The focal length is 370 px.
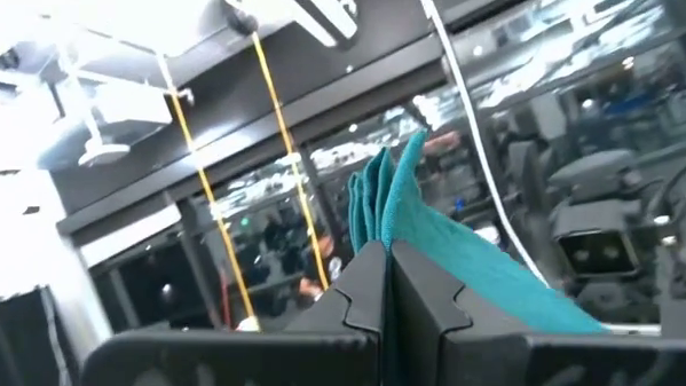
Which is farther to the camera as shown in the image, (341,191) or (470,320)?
(341,191)

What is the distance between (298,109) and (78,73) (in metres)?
1.740

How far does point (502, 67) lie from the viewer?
3.196 m

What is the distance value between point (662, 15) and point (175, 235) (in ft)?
15.811

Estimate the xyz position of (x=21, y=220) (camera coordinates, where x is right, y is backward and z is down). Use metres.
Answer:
(-3.298, -3.721, 0.282)

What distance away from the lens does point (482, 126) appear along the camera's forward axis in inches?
129.77

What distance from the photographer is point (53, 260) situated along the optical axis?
3.888m

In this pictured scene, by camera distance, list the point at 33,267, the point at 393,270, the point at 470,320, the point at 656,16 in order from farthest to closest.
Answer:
the point at 33,267 → the point at 656,16 → the point at 393,270 → the point at 470,320

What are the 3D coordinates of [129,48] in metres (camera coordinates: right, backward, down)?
(-1.669, -2.870, -1.130)

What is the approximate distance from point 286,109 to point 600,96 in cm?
267.8

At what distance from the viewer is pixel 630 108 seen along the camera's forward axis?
3.003 m

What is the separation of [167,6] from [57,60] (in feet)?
2.936

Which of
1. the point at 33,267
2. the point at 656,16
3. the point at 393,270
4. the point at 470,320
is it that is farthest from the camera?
the point at 33,267

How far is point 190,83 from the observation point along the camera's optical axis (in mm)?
3678

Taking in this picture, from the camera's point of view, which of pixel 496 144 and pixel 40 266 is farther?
pixel 40 266

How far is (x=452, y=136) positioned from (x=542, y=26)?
1.136 m

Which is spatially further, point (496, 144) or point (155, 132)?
point (155, 132)

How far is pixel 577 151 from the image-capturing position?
314.8 cm

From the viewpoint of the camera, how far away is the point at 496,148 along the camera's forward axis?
329.2cm

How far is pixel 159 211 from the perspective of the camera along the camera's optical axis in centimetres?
402.4

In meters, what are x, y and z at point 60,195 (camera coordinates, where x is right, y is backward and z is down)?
(-3.257, -4.192, 0.027)

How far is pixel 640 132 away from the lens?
3.008m

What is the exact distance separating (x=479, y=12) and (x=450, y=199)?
5.136 feet
